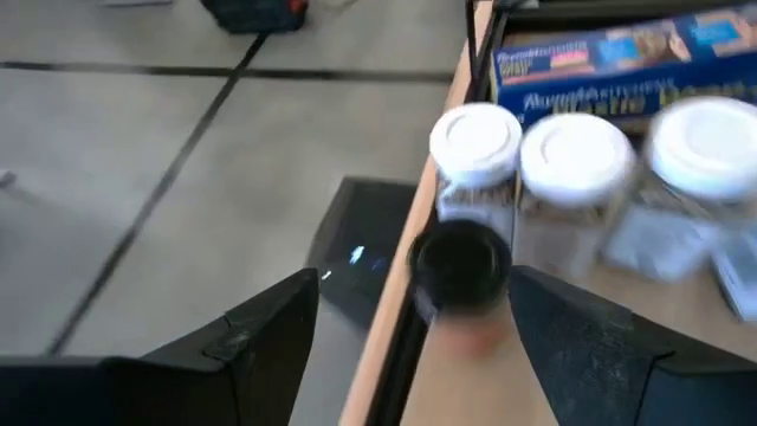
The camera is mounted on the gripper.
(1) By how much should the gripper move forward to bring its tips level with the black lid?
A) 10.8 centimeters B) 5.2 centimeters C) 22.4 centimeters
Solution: B) 5.2 centimeters
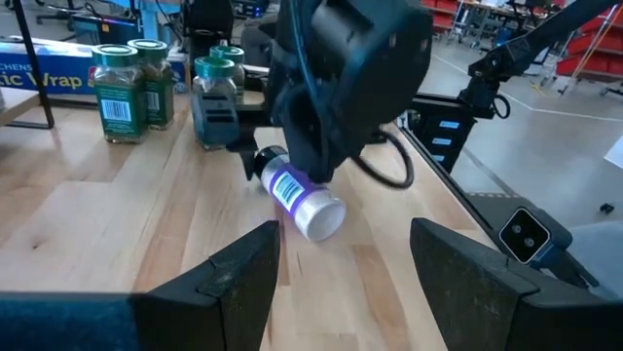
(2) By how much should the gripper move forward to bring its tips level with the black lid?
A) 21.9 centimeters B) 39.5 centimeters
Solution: A) 21.9 centimeters
